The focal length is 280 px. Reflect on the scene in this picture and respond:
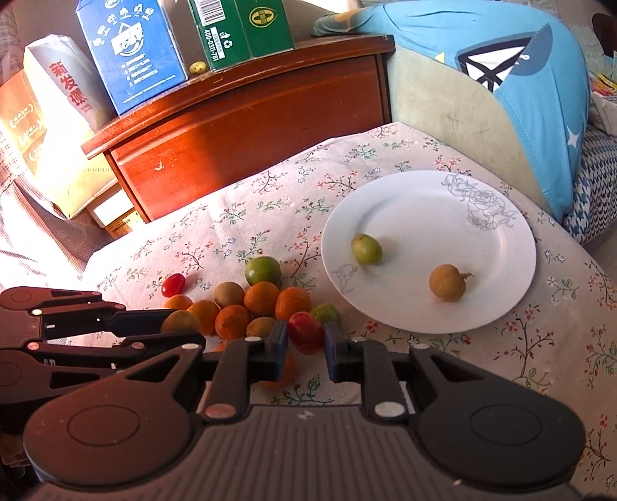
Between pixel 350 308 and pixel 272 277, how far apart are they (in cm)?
7.4

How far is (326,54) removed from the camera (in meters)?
0.33

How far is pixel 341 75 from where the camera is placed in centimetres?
36.6

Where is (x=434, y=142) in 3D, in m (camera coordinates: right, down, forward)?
(0.182, -0.163, 0.350)

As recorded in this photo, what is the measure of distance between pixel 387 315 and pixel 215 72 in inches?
13.91

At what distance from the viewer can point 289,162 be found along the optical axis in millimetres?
411

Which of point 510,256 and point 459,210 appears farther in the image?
point 459,210

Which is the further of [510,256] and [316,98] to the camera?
[316,98]

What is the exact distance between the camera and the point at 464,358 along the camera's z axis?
174mm

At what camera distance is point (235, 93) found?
0.34 m

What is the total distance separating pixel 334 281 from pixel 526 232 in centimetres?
18.7

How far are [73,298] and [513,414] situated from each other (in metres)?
0.23

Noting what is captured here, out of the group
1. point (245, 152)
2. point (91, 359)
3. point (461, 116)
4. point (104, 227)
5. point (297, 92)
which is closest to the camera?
point (91, 359)

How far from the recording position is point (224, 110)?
13.81 inches

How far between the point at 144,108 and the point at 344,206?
289mm

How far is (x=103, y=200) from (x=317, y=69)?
0.46 m

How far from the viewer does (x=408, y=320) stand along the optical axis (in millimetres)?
194

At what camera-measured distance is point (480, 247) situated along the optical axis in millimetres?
225

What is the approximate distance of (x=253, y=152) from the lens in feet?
1.35

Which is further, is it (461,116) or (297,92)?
(297,92)

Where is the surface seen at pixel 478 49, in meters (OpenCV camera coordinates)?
(0.190, -0.228, 0.206)

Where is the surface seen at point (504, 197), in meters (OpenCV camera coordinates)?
(0.207, -0.064, 0.241)

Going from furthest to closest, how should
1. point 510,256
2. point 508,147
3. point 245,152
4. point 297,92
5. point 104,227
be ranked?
point 104,227 > point 245,152 > point 297,92 > point 508,147 > point 510,256
